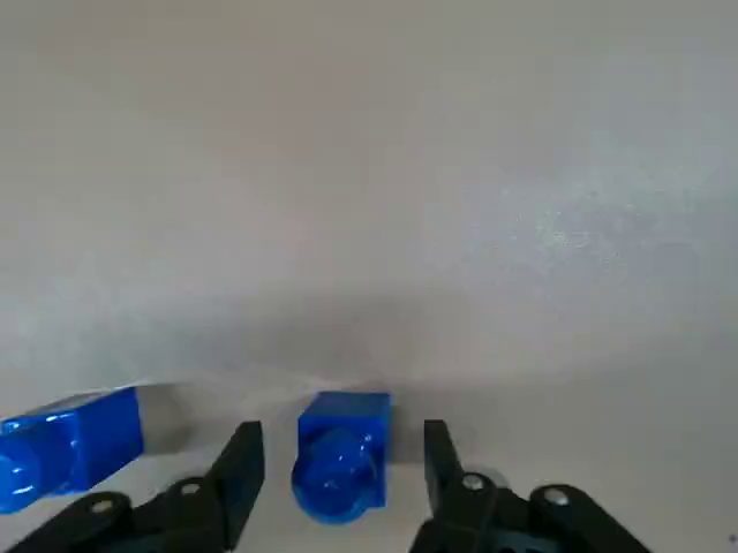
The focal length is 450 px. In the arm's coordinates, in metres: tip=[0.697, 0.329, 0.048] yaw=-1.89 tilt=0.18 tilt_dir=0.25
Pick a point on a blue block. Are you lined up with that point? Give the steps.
Blue block: at (339, 472)
Going straight down, the gripper lands at: (346, 434)
Error right in the picture ≈ 0.000 m
Error up in the picture ≈ -0.009 m
Picture right, in the arm's axes = (cos(yaw), sin(yaw)) = (cos(-1.89), sin(-1.89)) = (-0.314, -0.949)
Picture up, in the arm's axes = (-sin(yaw), cos(yaw)) = (0.949, -0.314)
Move = error right * picture right + error up * picture up = 0.000 * (-0.314, -0.949) + (-0.009) * (0.949, -0.314) = (-0.009, 0.003) m
Target = tip + move = (0.697, 0.329) + (-0.009, 0.003) = (0.688, 0.332) m
Length of the move = sqrt((-0.009)^2 + 0.003^2) = 0.009 m
Lined up (within 0.02 m)? 0.009 < 0.02, so yes
